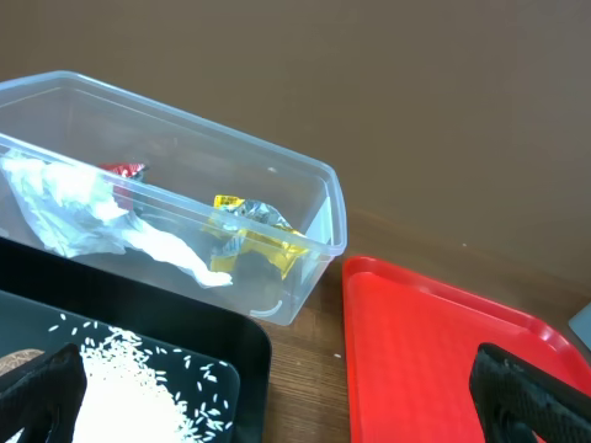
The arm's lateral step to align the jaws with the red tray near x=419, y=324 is 14.7 centimetres right.
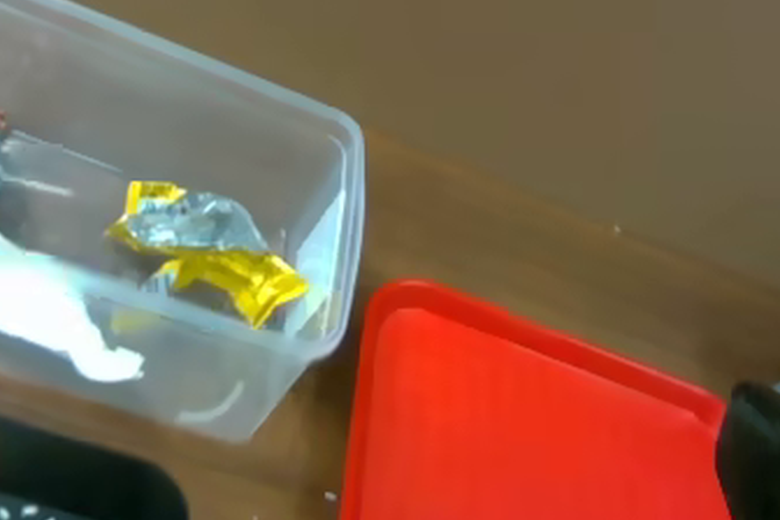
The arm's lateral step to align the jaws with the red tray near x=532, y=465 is 10.0 centimetres right.
